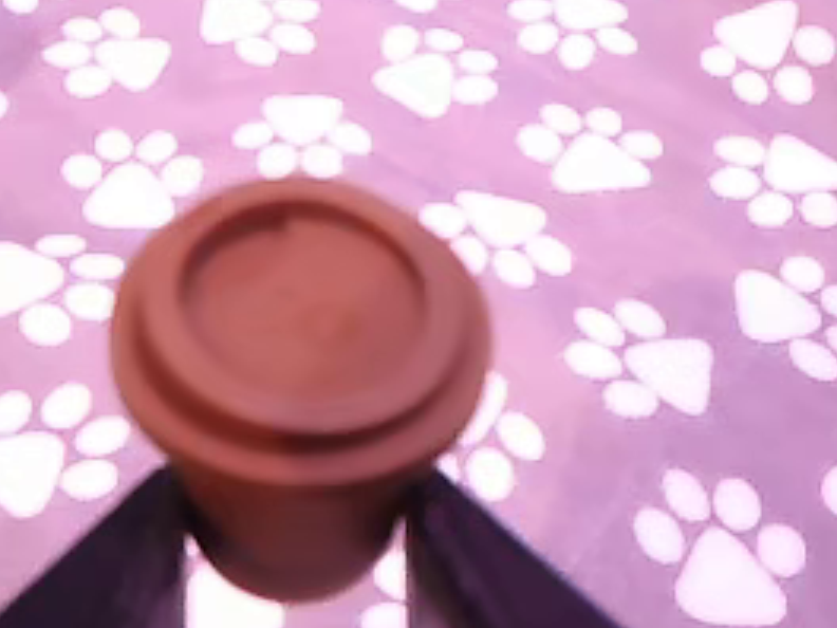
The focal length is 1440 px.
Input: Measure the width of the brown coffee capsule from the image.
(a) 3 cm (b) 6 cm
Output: (a)
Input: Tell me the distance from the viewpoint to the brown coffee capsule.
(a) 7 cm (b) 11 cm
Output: (b)
